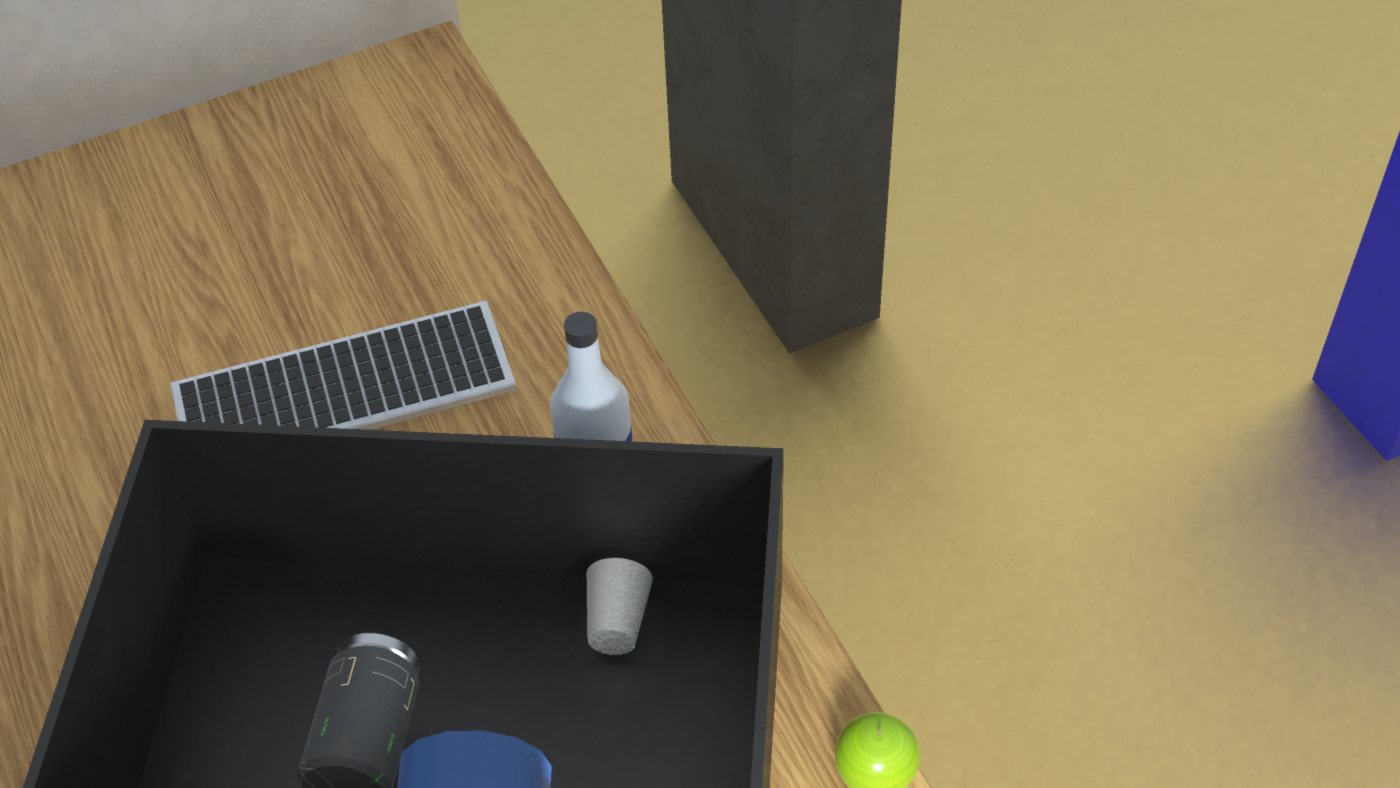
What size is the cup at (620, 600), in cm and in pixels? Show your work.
Real span ≈ 9.2 cm
Edges: (620, 558), (620, 653)
Span in pixels = 653 - 558 = 95 px
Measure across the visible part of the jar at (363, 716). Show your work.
Real span ≈ 8.0 cm
Edges: (318, 705), (407, 727)
Span in pixels = √((407 - 318)² + (727 - 705)²) = 92 px
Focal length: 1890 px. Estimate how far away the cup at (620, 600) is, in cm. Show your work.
Distance from the camera = focal length · real span / span in pixels = 1890 · 9.2 / 95 = 183.0 cm
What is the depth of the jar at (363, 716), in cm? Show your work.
Distance from the camera = focal length · real span / span in pixels = 1890 · 8.0 / 92 = 164.3 cm
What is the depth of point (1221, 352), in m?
3.074
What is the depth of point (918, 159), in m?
3.373
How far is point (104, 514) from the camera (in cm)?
198.2
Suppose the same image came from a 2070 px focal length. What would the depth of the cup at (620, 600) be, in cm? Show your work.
Distance from the camera = focal length · real span / span in pixels = 2070 · 9.2 / 95 = 200.5 cm
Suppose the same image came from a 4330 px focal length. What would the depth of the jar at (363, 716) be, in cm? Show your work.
Distance from the camera = focal length · real span / span in pixels = 4330 · 8.0 / 92 = 376.5 cm
